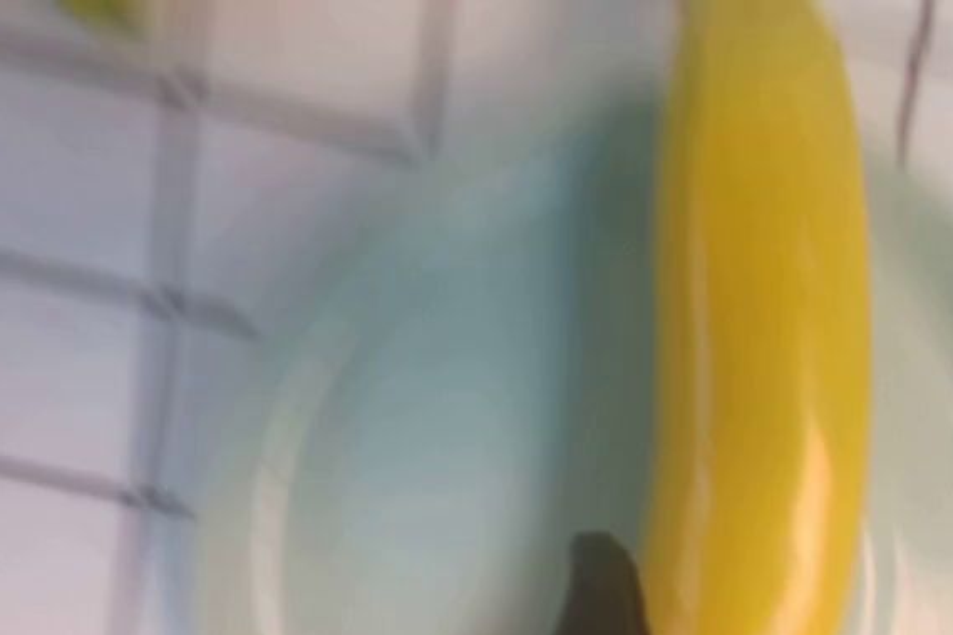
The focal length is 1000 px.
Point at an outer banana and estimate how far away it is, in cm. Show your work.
Pixel: (764, 317)
Endpoints: (656, 395), (867, 405)
Span in pixels = sqrt((867 - 656)**2 + (405 - 395)**2) = 211 px
Physical span ~ 3.6 cm
Depth = focal length * physical span / span in pixels = 1000 * 3.6 / 211 = 17.1 cm
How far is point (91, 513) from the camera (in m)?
0.22
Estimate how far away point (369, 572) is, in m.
0.22
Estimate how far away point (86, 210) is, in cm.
21.0
